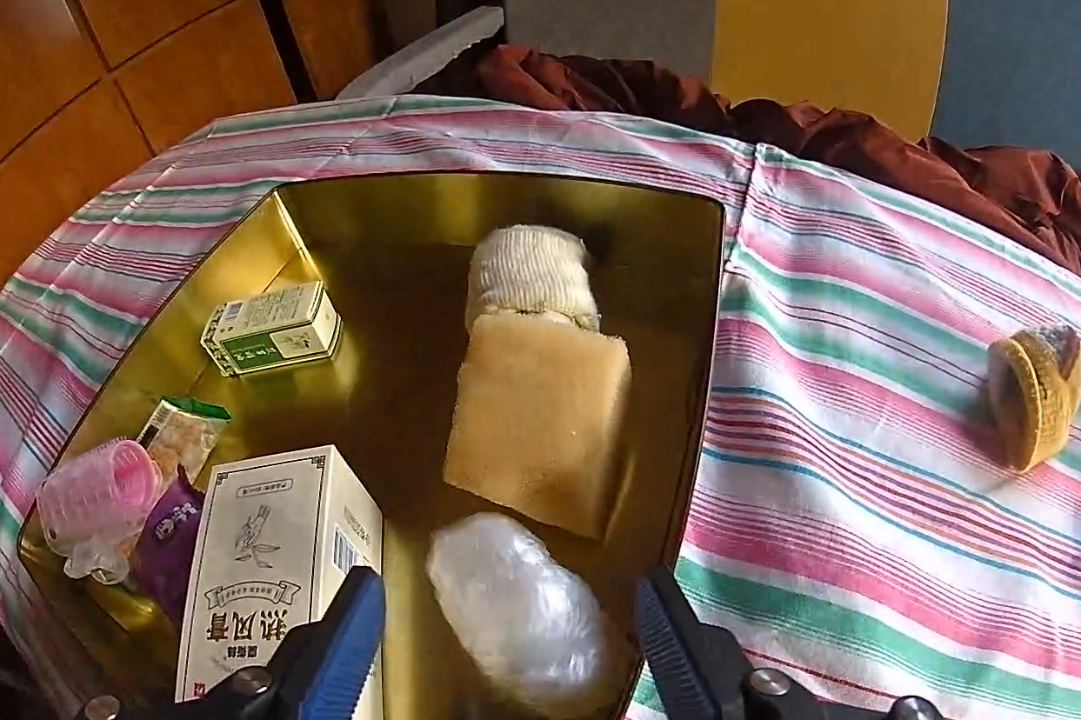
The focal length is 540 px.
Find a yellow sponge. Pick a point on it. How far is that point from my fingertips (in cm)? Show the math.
Where the fingertips would meet: at (512, 580), depth: about 12.9 cm
Yellow sponge: at (542, 389), depth: about 18.0 cm
Forward = object depth - fingertip depth = 18.0 - 12.9 = 5.1 cm
Right of the fingertips: about 1.0 cm
Down from the fingertips: about -5.1 cm
Straight-line distance = sqrt(forward^2 + right^2 + down^2) = sqrt(5.1^2 + 1.0^2 + (-5.1)^2) = 7.3 cm
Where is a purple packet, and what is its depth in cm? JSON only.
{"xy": [164, 546], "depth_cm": 18.2}
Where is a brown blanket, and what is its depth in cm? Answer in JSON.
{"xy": [512, 75], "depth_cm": 44.3}
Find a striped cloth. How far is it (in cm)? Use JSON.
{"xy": [860, 542], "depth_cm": 17.3}
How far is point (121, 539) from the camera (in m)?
0.188
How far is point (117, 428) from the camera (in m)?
0.237
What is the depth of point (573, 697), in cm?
13.7
